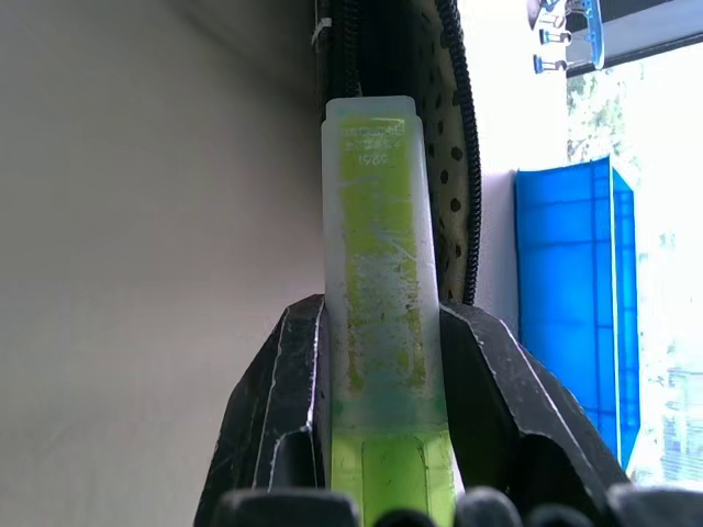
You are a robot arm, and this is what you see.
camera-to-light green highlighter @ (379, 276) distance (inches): 3
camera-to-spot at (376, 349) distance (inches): 3
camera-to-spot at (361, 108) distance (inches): 4
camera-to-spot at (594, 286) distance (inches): 15
